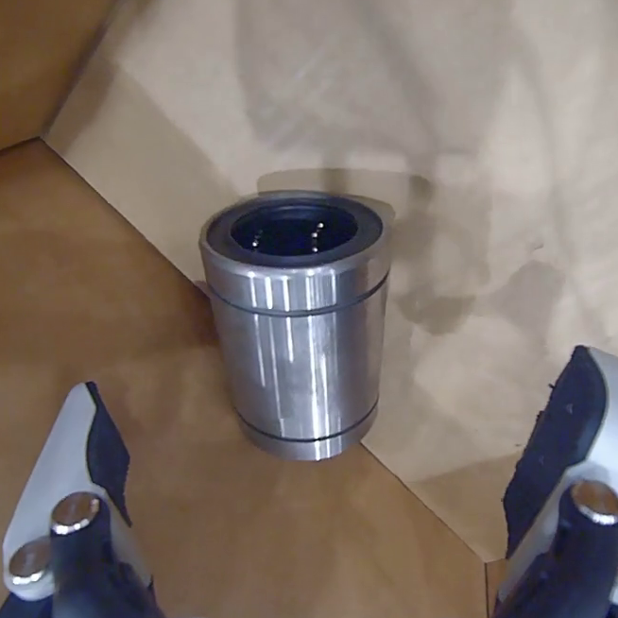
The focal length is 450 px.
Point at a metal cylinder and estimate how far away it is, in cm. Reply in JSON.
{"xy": [296, 264], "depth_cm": 10.9}
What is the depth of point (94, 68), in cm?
13.0
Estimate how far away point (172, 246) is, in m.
0.163
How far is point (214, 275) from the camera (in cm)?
11.6
